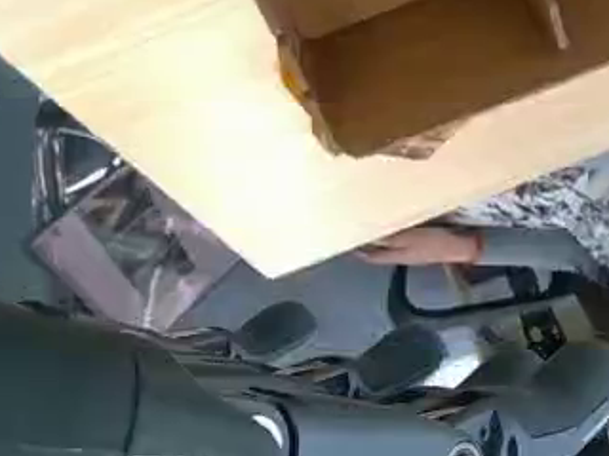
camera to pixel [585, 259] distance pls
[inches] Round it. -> Approx. 39 in
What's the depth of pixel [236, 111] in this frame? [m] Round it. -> Approx. 0.51 m
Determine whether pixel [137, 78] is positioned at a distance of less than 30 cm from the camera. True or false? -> False
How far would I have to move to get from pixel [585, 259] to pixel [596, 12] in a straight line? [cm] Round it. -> Approx. 73 cm
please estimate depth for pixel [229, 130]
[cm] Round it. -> Approx. 53 cm
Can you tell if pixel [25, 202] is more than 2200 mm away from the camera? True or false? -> False
